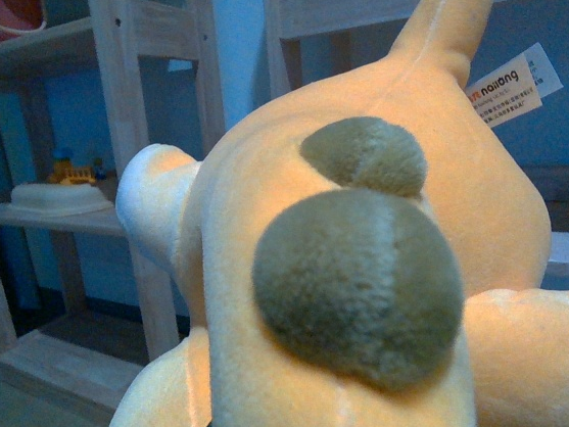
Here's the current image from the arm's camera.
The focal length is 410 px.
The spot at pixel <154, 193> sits 147 millimetres from the camera.
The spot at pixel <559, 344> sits 106 millimetres from the camera.
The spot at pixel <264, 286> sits 60 millimetres from the camera.
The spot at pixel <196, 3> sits 728 millimetres from the camera.
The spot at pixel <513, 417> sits 104 millimetres from the camera.
